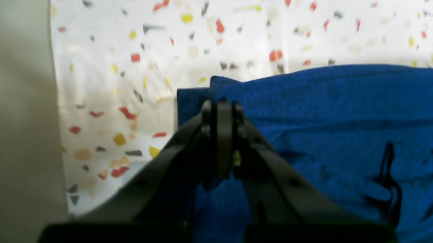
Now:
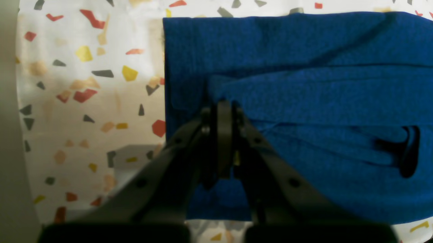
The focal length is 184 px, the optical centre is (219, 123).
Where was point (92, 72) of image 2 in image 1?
[126, 153]
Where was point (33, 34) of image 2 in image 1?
[79, 128]
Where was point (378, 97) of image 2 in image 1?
[358, 162]
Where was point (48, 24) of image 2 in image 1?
[91, 120]
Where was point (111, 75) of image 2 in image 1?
[140, 154]
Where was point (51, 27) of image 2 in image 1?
[93, 122]
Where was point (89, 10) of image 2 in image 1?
[124, 107]
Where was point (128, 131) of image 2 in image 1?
hidden
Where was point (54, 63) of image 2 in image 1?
[96, 149]
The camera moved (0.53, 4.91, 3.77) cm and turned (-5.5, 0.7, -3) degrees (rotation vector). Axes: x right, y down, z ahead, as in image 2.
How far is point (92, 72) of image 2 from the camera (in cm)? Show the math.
Same point in image 1: (126, 153)
Lens distortion: small
Corrected for the turn = (126, 153) rotated by (5.5, -0.7, 3) degrees = (123, 130)
Parallax in y = 130 - 72 = 58 px
Pixels from centre = 130 - 123 = 7 px
Depth = (focal length * move down - pixels from centre * move ahead) / parallax = (184 * 4.91 - 7 * 3.77) / 58 = (903.44 - 26.39) / 58 = 877.05 / 58 = 15.1 cm
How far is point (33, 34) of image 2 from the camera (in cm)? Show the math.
Same point in image 1: (79, 128)
Lens distortion: too large to triangulate
Depth ~ 13.9 cm
